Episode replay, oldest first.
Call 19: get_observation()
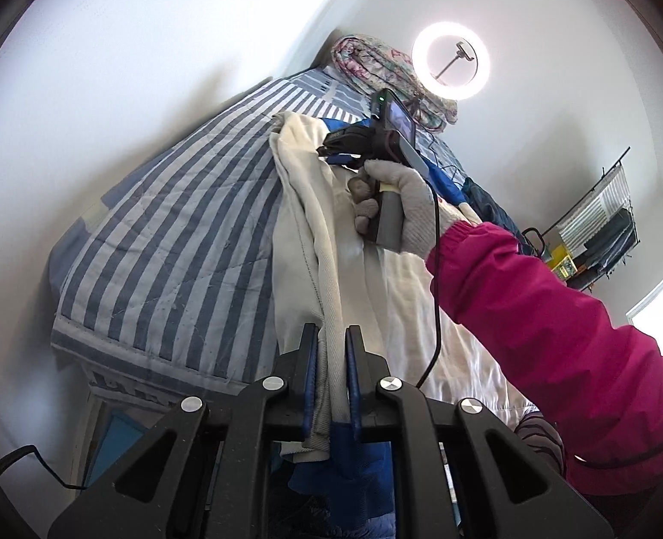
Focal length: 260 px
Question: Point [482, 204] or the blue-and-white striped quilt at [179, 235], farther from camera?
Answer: point [482, 204]

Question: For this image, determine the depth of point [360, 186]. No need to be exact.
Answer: roughly 25 centimetres

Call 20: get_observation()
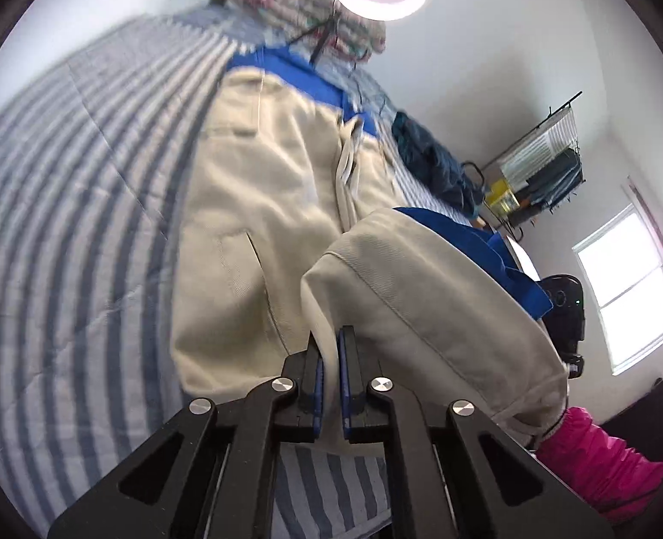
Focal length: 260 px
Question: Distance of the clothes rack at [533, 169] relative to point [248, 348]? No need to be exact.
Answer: roughly 292 centimetres

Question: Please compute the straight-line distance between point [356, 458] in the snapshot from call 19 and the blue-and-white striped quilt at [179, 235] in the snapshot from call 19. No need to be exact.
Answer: roughly 22 centimetres

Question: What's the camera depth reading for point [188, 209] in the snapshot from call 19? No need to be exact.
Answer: roughly 23 centimetres

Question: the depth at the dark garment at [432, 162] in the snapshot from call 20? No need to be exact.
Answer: roughly 56 centimetres

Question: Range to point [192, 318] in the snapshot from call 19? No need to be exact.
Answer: roughly 18 centimetres

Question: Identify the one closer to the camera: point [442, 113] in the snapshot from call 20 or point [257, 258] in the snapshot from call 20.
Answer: point [257, 258] in the snapshot from call 20

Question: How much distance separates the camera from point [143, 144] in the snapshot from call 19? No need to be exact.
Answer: roughly 22 centimetres

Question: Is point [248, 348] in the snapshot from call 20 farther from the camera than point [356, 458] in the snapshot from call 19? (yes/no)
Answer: yes

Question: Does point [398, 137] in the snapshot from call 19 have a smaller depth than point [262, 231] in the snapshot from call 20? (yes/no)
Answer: no

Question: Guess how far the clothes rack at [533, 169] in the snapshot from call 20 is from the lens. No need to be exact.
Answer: roughly 192 centimetres

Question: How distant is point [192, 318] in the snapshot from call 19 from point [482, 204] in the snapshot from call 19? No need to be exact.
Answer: roughly 80 centimetres

